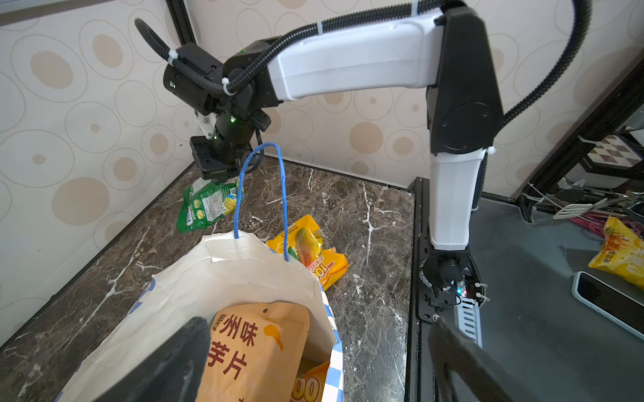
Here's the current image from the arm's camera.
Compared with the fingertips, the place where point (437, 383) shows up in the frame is lower.
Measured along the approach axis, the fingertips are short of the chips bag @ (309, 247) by 33.3 cm.
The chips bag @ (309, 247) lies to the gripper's left.
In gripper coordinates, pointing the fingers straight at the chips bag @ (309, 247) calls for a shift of 1.6 cm to the left and 21.6 cm down.
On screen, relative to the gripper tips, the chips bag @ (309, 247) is higher.
